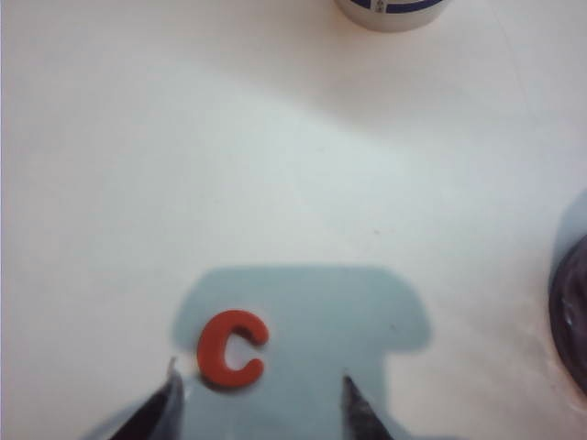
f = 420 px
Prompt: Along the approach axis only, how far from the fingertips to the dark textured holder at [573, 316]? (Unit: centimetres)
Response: 3.1

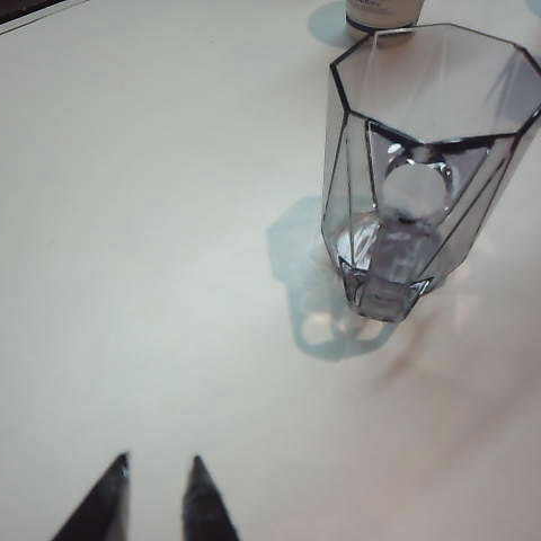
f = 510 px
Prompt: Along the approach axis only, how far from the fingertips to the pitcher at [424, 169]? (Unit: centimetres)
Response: 10.3

